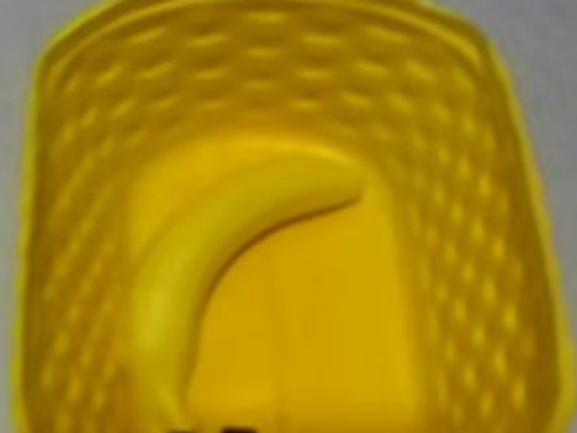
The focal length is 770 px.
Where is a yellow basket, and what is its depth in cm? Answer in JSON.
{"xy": [483, 238], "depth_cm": 29.7}
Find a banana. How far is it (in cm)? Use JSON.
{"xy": [218, 238], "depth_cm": 33.9}
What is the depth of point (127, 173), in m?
0.348
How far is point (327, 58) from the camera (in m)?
0.326
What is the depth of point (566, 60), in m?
0.408
